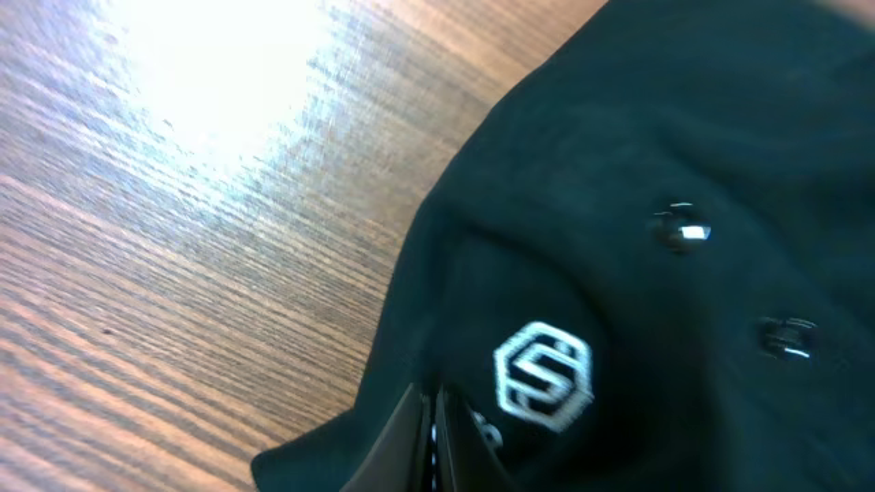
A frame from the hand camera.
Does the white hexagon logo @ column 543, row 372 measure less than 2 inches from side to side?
yes
